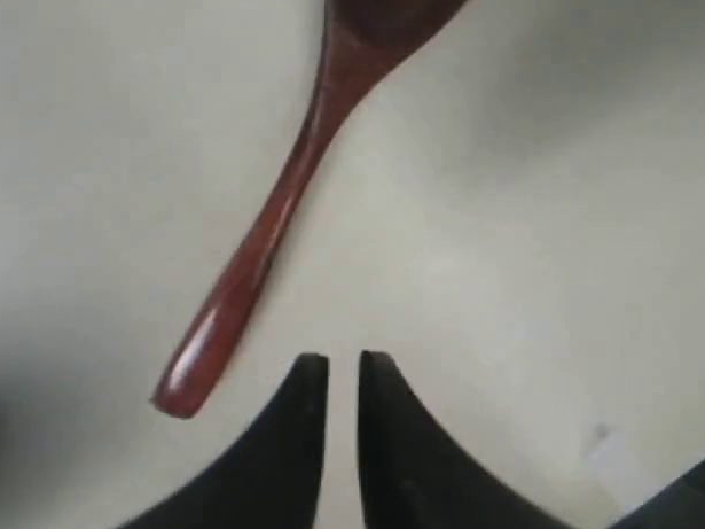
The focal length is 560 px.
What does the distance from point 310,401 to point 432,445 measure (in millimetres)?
22

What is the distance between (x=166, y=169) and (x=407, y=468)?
0.370 ft

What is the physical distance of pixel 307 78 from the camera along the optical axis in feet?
0.509

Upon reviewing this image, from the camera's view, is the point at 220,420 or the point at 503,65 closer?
the point at 503,65

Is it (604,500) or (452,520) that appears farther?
(604,500)

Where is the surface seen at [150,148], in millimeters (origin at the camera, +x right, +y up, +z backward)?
(-55, 32, -153)

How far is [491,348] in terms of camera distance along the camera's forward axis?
0.208m

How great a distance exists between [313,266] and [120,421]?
0.080 metres

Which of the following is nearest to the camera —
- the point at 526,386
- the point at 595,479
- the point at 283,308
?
the point at 283,308

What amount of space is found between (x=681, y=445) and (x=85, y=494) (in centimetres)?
24.0

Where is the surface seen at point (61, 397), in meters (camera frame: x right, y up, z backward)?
(-0.090, -0.041, -0.177)

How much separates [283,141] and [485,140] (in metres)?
0.063

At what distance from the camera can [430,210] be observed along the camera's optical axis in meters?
0.180

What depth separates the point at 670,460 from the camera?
25.5 centimetres

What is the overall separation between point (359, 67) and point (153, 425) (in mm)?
131

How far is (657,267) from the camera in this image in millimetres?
211

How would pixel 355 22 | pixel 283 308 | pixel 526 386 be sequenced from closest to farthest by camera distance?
pixel 355 22 < pixel 283 308 < pixel 526 386

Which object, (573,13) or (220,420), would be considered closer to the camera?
(573,13)

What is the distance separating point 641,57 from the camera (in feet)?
0.581

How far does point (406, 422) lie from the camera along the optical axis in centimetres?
8.8

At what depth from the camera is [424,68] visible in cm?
16.2

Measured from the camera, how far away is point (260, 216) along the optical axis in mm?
167

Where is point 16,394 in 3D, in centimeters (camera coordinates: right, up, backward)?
(-10.1, -3.9, -17.3)
